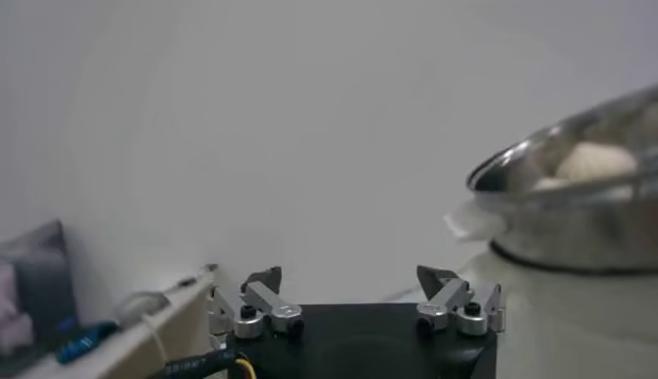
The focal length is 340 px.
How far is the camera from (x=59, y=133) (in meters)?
0.724

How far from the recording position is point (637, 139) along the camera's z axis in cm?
39.4

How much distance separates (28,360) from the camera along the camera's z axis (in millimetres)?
598

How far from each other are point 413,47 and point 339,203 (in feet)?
1.043

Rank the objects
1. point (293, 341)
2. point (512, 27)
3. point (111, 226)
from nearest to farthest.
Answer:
point (293, 341) → point (512, 27) → point (111, 226)

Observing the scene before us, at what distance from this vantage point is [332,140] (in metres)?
0.655

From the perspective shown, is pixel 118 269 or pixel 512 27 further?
pixel 118 269

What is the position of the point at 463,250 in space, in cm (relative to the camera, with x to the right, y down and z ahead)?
(25.3, 11.2, 65.1)

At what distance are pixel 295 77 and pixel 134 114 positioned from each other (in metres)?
0.350

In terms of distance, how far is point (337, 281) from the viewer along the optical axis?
2.278 ft

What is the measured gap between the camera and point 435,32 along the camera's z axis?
0.598 meters

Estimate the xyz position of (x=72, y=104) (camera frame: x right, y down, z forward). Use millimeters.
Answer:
(-551, -186, 708)

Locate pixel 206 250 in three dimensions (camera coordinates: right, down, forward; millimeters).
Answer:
(-272, 125, 727)

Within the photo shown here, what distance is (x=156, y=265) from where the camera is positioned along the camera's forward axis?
74.8cm

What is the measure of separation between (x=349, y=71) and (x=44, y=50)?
0.634 meters

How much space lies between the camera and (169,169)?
70.9 cm

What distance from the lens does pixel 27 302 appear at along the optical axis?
68.5 centimetres

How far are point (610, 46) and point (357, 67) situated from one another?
427 millimetres

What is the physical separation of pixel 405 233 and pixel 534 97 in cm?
33.4

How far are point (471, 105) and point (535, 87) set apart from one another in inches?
4.36

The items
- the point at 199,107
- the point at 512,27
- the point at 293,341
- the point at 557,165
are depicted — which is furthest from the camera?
the point at 199,107

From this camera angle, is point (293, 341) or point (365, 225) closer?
point (293, 341)

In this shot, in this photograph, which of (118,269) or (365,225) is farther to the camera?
(118,269)
